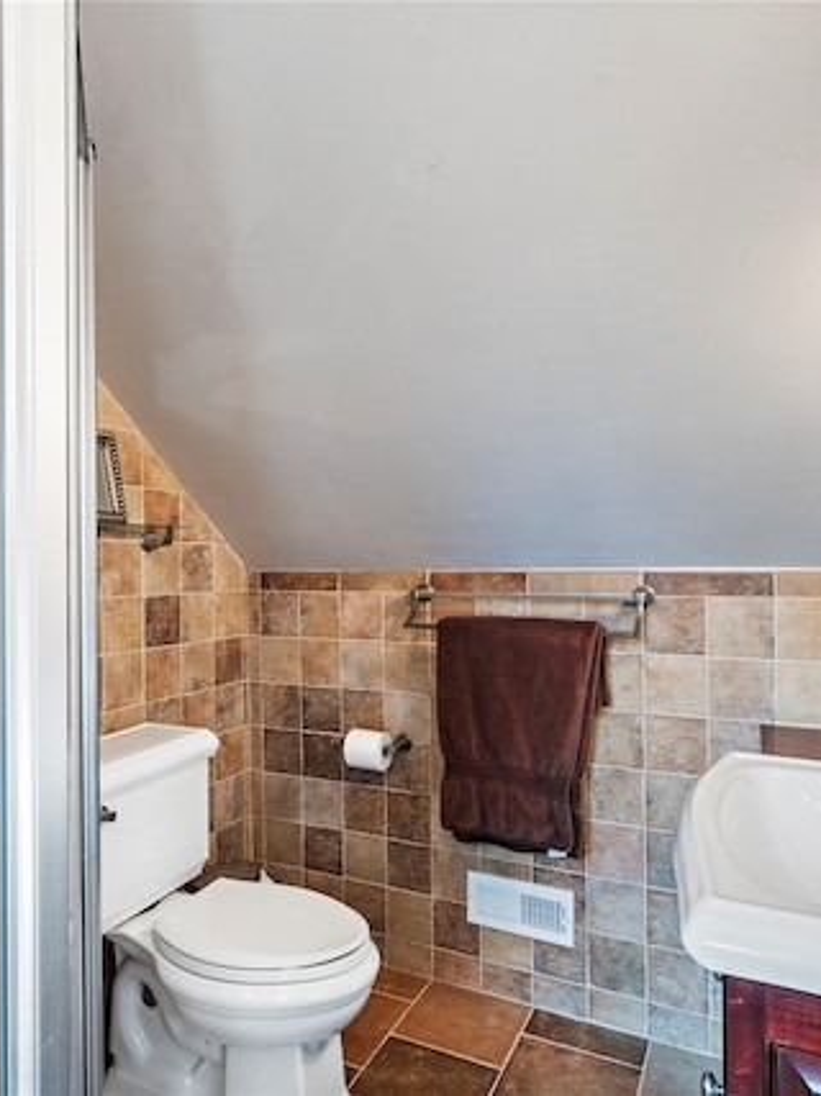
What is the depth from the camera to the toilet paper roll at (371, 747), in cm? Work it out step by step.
Opposite edges: (341, 750), (395, 750)
True span across the line of sight ≈ 15.6 cm
Apparent span = 395 - 341 = 54 px
Focal length ≈ 730 px
Depth = focal length * true span / apparent span = 730 * 15.6 / 54 = 210.9 cm
